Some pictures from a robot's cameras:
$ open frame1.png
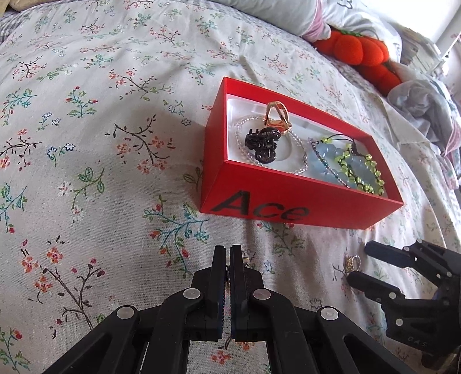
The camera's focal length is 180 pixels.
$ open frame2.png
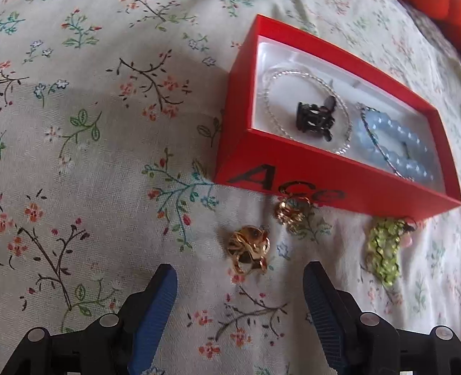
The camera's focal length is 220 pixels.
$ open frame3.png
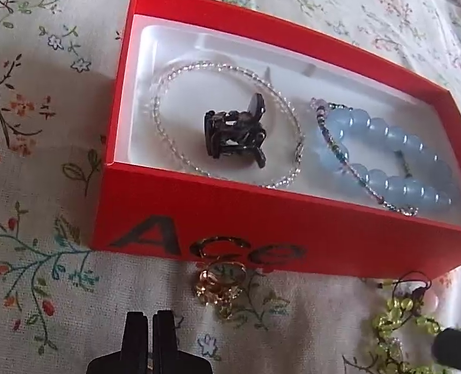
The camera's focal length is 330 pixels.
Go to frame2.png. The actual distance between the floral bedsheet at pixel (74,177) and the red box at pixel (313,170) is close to 4.9 inches.
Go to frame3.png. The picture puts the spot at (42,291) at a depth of 4.8 inches.
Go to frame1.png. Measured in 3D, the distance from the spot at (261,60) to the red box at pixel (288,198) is 13.7 inches.
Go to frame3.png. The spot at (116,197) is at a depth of 4.2 inches.
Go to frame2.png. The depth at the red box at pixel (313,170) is 4.9 inches.
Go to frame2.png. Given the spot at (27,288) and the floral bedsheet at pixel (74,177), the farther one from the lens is the floral bedsheet at pixel (74,177).
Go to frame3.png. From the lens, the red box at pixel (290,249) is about 5.7 inches away.
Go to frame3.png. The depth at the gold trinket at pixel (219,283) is 6.0 inches.
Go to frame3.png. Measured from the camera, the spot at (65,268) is 5.1 inches away.
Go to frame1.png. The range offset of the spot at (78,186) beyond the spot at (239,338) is 2.0 inches.
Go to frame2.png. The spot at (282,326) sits 5.3 inches from the camera.
